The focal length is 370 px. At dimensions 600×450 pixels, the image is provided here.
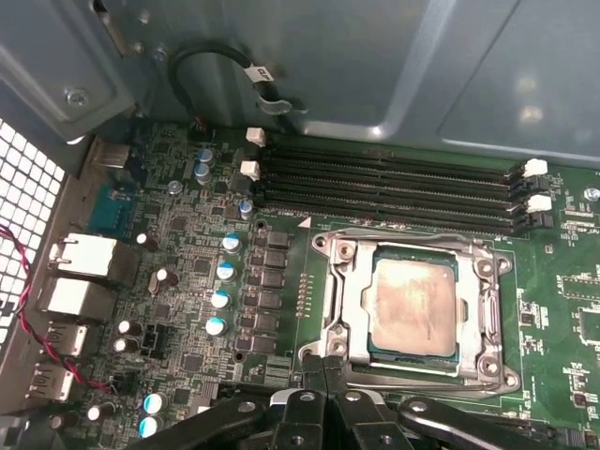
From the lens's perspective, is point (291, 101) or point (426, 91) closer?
point (426, 91)

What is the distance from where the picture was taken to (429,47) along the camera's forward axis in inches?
5.87

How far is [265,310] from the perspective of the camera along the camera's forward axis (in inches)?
7.07

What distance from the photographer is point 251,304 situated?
7.11 inches

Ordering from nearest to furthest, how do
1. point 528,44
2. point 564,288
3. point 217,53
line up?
1. point 528,44
2. point 217,53
3. point 564,288

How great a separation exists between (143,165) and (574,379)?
0.788 ft

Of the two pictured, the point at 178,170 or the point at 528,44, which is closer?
the point at 528,44

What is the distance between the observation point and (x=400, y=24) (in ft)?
0.47

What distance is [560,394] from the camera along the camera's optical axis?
17.0 cm

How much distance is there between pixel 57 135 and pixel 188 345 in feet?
0.35

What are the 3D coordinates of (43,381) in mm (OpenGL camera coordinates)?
(-107, -64, -155)

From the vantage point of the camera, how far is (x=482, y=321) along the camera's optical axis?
0.17 meters

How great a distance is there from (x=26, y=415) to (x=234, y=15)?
0.18 m

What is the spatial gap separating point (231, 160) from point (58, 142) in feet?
0.27

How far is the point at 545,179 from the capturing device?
0.19m

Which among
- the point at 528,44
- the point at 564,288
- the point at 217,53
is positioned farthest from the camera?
the point at 564,288

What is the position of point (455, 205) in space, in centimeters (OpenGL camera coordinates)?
(8.3, 1.2, -19.6)

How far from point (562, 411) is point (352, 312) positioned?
105 mm

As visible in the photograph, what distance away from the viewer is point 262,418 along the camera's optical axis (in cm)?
10.2

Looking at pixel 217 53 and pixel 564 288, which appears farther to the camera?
pixel 564 288

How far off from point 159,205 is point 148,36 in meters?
0.08

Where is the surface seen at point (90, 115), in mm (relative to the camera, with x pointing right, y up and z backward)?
(-85, 47, -151)

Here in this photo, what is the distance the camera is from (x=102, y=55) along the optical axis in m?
0.14
